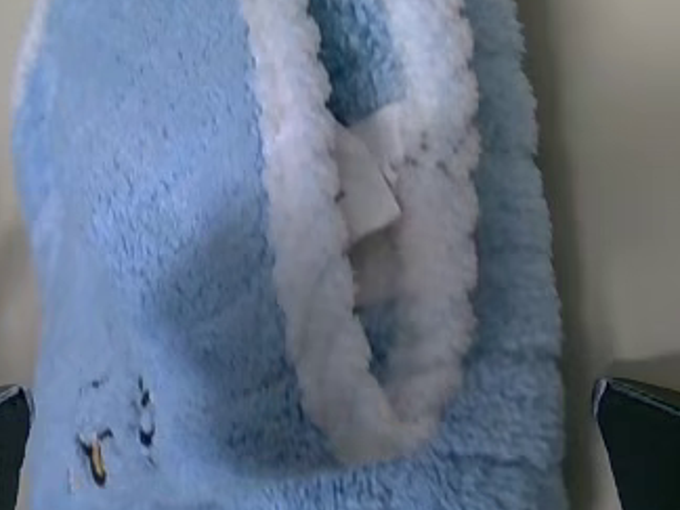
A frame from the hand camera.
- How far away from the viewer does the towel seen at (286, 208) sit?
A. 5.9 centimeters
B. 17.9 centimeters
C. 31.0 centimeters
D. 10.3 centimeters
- D.
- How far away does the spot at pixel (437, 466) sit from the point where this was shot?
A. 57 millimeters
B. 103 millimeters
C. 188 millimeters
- B.
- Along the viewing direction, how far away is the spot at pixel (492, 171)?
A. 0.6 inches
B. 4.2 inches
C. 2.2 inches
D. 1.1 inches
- B.
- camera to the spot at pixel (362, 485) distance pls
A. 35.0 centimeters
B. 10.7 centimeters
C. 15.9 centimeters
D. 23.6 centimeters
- B.
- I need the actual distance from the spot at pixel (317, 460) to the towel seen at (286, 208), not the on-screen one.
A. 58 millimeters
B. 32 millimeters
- B.
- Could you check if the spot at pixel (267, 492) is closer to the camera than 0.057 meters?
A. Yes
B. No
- B.
